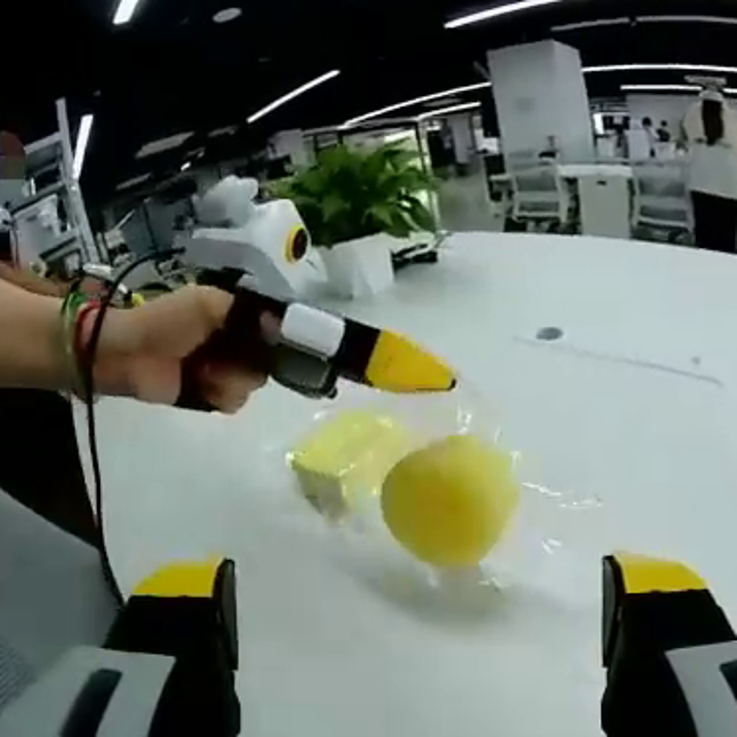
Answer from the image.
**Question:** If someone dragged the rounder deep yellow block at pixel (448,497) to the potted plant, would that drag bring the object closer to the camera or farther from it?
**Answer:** farther

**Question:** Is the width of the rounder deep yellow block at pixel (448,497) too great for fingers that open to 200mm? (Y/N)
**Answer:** N

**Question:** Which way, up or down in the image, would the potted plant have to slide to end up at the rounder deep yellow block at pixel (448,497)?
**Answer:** down

